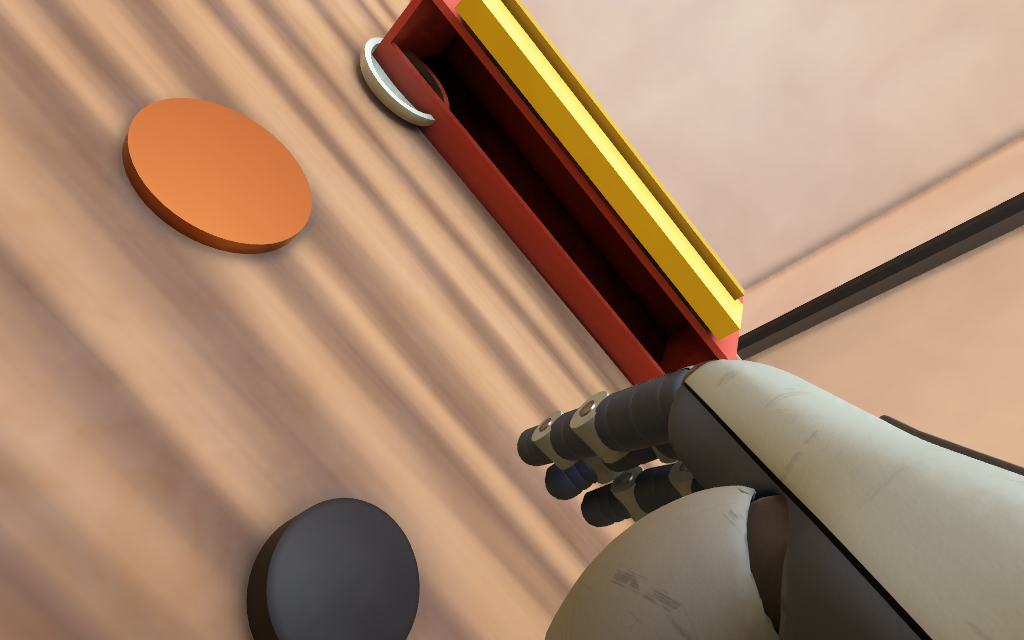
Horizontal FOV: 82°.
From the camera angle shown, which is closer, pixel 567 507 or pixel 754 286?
pixel 567 507

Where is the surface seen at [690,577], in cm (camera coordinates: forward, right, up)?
(7.2, 2.2, -3.1)

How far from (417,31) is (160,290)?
0.303 meters

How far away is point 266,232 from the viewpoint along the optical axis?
30.0 centimetres

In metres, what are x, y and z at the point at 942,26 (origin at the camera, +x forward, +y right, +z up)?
(1.364, 0.992, 0.676)

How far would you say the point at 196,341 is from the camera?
0.257m

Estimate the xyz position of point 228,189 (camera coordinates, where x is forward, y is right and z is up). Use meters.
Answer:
(0.297, -0.142, 0.065)

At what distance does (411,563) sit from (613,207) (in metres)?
0.277

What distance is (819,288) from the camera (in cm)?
148.2

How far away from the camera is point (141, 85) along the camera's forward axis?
302 mm

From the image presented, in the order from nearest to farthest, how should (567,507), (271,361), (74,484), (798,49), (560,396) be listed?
(74,484) < (271,361) < (567,507) < (560,396) < (798,49)

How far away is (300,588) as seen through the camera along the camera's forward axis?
8.50 inches

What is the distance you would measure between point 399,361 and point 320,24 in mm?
277

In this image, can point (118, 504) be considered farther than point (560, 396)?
No

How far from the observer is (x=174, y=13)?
342mm

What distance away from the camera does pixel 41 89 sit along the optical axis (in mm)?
264

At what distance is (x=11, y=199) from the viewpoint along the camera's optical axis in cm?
23.3

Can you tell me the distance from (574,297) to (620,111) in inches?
54.60

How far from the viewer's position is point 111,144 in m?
0.274

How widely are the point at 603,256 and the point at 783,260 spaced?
1.361m

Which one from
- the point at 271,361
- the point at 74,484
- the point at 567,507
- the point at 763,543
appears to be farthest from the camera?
the point at 567,507

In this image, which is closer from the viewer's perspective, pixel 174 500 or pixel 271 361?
pixel 174 500

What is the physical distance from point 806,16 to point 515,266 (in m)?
1.406
